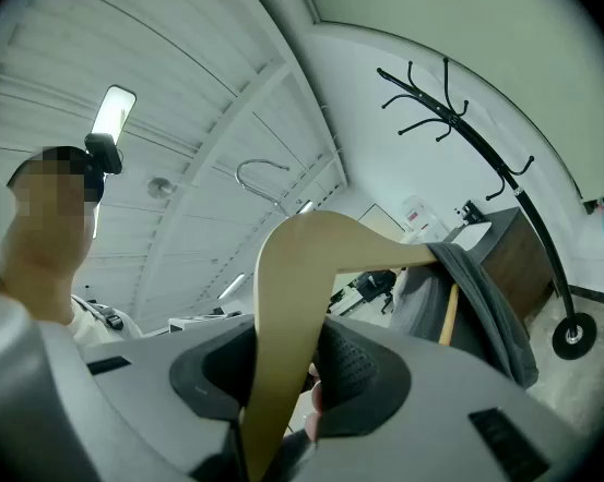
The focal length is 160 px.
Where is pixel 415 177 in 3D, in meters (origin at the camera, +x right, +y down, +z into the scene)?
(1.256, -0.680, 1.559)

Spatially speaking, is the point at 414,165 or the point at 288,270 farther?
the point at 414,165

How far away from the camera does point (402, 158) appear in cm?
148.9

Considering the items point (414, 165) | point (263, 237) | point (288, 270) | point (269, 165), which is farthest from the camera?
point (263, 237)

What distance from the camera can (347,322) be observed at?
95 millimetres

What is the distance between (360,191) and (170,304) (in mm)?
5416

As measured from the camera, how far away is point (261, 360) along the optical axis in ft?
0.280

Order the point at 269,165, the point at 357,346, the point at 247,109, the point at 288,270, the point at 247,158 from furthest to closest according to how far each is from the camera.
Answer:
1. the point at 269,165
2. the point at 247,158
3. the point at 247,109
4. the point at 288,270
5. the point at 357,346

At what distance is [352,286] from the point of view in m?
4.313

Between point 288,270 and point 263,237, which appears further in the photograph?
point 263,237

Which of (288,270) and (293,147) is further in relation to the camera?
(293,147)

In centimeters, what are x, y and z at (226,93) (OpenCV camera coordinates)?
(-63.9, -129.3, 104.0)

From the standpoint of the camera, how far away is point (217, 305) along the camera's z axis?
4.141 m

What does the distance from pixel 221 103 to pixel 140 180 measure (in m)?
1.047

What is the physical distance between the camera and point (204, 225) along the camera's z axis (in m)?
2.233

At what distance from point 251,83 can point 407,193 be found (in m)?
2.289

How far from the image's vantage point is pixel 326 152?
2.818m

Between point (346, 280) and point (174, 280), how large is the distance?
4070mm

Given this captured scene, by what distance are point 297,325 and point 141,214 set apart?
2.141 metres

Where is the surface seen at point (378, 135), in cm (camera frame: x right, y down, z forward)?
(82.6, -109.7, 148.3)

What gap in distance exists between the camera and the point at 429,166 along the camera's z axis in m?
1.201

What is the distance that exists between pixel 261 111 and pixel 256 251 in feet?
9.822

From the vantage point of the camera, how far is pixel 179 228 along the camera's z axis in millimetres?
1912
